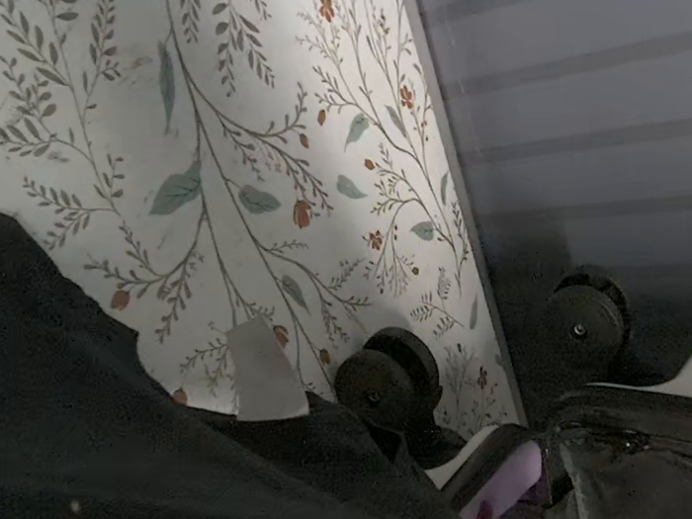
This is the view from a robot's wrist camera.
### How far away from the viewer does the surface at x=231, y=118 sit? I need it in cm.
Its depth is about 38.8 centimeters.

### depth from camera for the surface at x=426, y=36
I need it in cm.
Around 58.2 centimeters.

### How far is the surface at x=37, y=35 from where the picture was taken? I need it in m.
I'd estimate 0.313 meters.

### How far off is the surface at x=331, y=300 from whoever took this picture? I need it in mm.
443 millimeters from the camera.

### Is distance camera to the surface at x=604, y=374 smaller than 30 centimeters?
no

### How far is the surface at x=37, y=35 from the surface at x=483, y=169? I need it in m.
Estimated: 0.387 meters.

